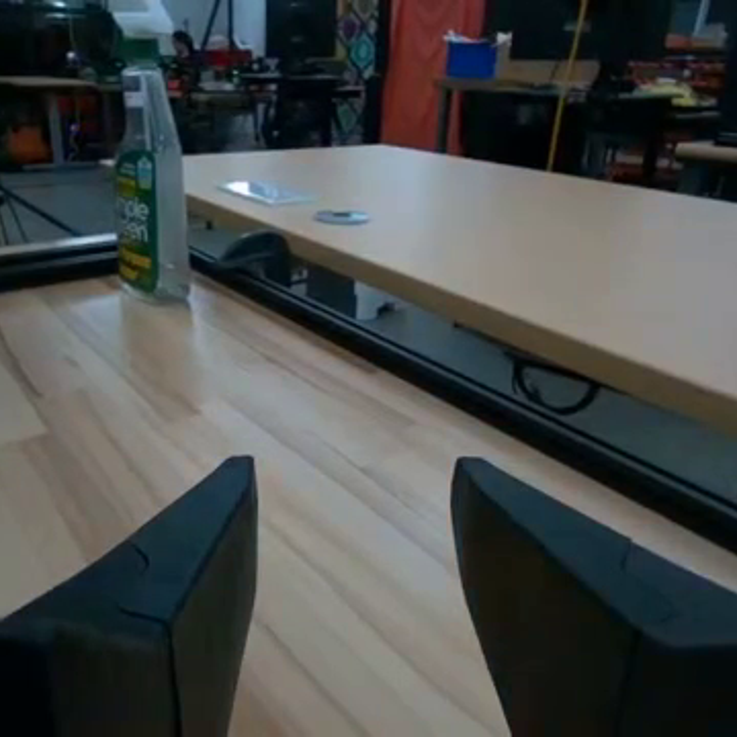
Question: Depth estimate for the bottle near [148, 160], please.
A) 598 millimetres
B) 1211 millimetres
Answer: A) 598 millimetres

